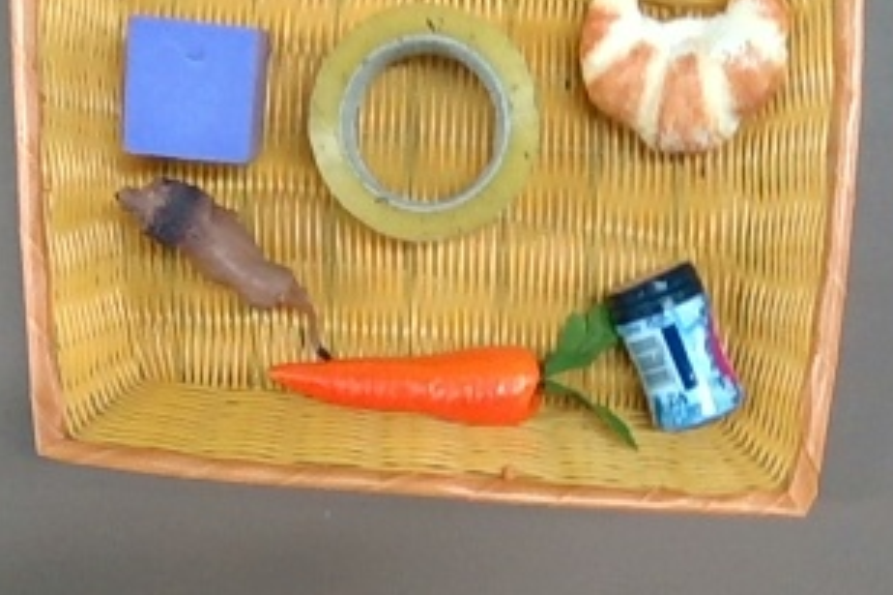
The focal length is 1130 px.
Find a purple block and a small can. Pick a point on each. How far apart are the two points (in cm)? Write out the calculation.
Purple block: pixel (189, 71), depth ~ 51.9 cm
Small can: pixel (659, 314), depth ~ 55.8 cm
Offset across the image ~ 25.0 cm
Depth offset = 55.8 - 51.9 = 3.9 cm
Straight-line distance = sqrt(offset across the image**2 + depth offset**2) = sqrt(25.0**2 + 3.9**2) = 25.3 cm
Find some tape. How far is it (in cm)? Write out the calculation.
Position in the image: (410, 33)
Edge pixels: (424, 7), (424, 239)
Span in pixels = 239 - 7 = 232 px
Actual span ~ 11.0 cm
Distance = focal length * actual span / span in pixels = 1130 * 11.0 / 232 = 53.6 cm
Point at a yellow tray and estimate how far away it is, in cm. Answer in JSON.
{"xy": [152, 361], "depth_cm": 60.7}
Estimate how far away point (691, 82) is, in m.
0.53
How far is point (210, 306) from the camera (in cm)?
60.2
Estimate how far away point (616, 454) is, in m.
0.58
